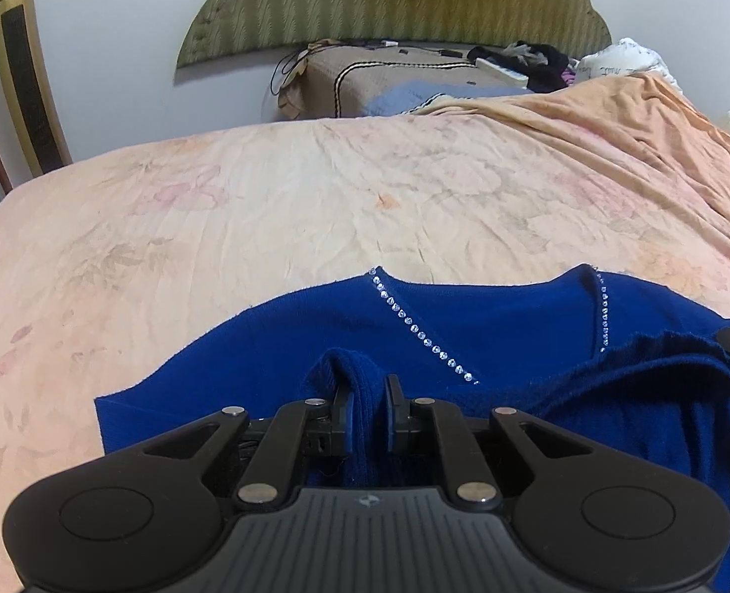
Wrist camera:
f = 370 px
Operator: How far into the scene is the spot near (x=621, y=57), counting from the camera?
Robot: Seen from the camera, the spot near (x=621, y=57) lies at a depth of 50.0 cm.
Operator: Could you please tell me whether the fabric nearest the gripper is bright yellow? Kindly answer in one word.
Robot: No
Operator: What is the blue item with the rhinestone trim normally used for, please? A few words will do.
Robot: Wearing as clothing
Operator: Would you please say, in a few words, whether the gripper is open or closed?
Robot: Closed on some fabric
